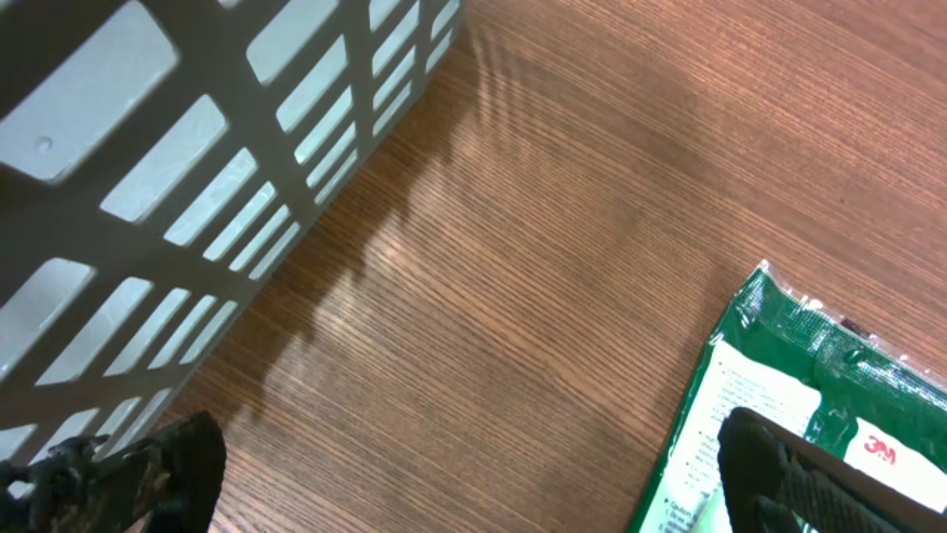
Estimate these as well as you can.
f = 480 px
1. How far are the tips of the gripper jaws from the grey basket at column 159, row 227 in cm? Leave out the unit.
7.7
